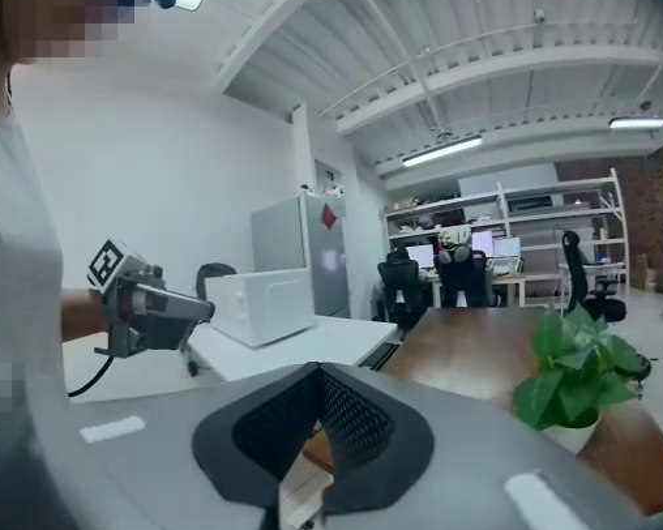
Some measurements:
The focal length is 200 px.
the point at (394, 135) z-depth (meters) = 2.66
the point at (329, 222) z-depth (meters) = 1.41
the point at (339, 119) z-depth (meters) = 2.26
